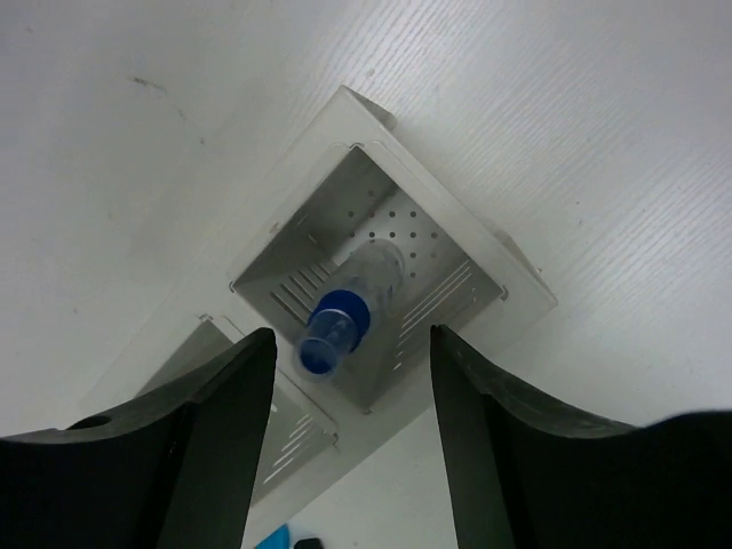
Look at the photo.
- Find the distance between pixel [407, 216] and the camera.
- 26.6 centimeters.
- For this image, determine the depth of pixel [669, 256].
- 27.1 centimeters.
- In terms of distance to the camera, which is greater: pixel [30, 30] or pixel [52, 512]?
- Pixel [30, 30].
